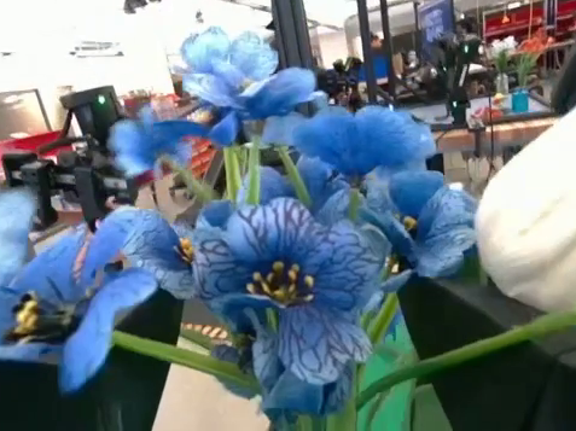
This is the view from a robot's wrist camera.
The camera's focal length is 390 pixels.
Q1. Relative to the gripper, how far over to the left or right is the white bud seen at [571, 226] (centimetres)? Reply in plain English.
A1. In the left-right direction, the white bud seen at [571, 226] is displaced from the claw by 4.9 cm right.

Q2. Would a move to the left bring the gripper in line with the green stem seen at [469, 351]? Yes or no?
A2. No.

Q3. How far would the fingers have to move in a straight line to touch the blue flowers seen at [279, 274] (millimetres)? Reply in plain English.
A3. Measured at the fingertips, my distance to the blue flowers seen at [279, 274] is 21 mm.

